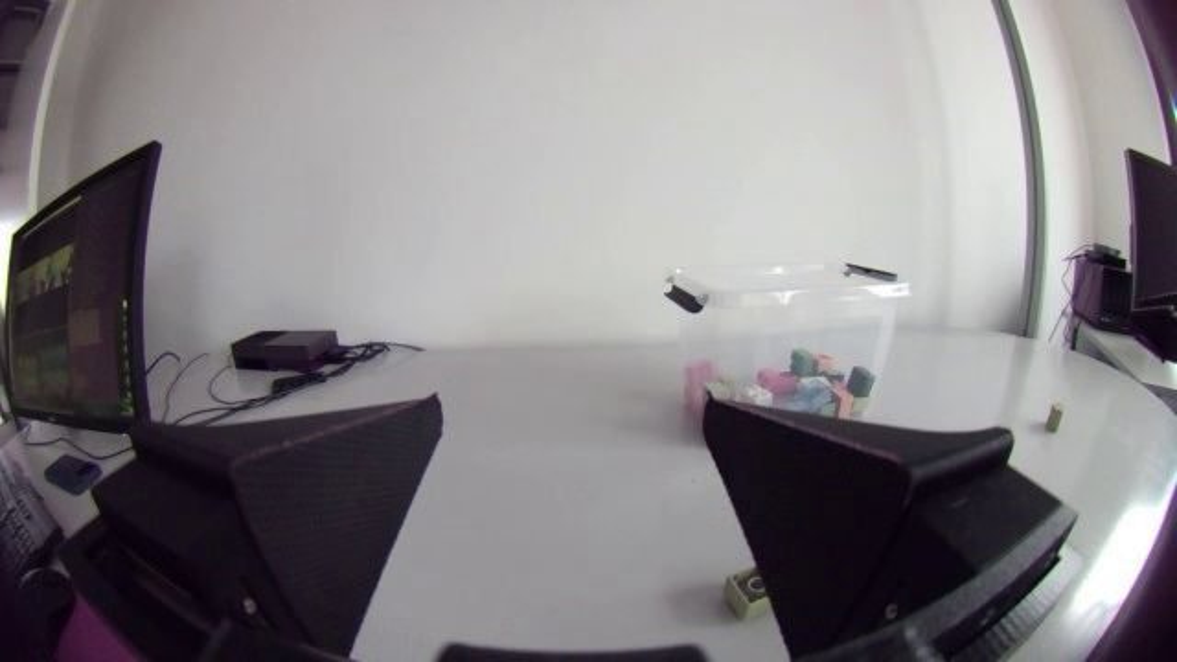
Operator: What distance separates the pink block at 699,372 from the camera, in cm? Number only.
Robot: 44.8
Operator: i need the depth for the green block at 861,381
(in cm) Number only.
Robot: 40.9
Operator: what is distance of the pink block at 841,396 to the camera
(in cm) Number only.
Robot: 41.2
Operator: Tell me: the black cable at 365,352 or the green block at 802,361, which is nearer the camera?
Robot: green block
